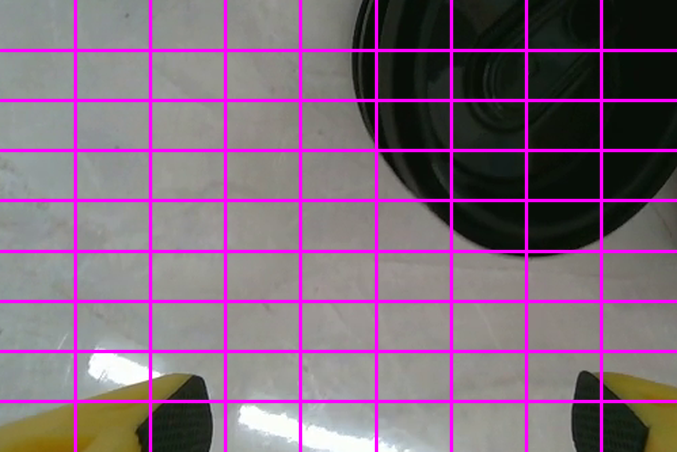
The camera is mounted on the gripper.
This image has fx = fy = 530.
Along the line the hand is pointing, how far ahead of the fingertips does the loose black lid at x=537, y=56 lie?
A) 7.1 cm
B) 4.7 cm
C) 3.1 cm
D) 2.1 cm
A) 7.1 cm
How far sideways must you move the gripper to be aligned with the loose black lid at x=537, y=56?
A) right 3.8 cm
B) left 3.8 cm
A) right 3.8 cm
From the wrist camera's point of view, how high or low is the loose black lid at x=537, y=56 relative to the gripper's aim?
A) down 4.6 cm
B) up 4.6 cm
B) up 4.6 cm
